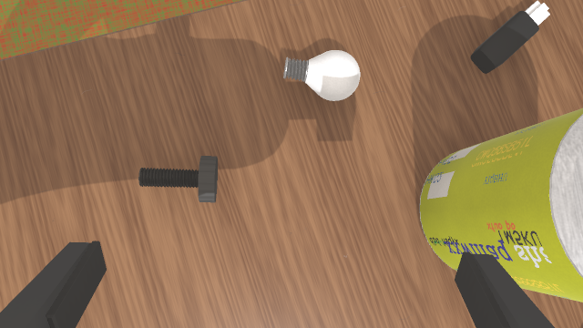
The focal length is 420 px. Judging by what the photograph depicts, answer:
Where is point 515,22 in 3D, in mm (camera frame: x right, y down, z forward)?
(133, -84, 247)

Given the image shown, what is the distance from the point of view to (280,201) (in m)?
0.230

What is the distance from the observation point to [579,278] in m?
0.134

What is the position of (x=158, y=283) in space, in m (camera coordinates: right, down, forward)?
(-0.069, 0.062, 0.217)

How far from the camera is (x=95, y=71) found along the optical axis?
22.8cm

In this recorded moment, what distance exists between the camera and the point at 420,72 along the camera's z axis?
0.251 m

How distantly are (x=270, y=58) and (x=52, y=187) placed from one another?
13.6cm

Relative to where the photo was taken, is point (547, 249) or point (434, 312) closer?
point (547, 249)

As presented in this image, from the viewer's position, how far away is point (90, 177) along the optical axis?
0.722ft

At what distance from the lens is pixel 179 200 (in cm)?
22.4

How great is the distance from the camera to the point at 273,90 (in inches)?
9.39

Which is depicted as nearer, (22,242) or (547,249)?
(547,249)

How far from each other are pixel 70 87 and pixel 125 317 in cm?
12.5

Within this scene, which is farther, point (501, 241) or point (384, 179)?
point (384, 179)

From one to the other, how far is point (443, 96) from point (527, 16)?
69 millimetres

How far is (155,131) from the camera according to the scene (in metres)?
0.227

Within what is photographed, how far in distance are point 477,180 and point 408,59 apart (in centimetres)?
10.1

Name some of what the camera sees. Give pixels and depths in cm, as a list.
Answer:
- bulb (326, 74): 21.7 cm
- plug (509, 37): 24.5 cm
- can (514, 205): 15.2 cm
- bolt (186, 178): 21.1 cm
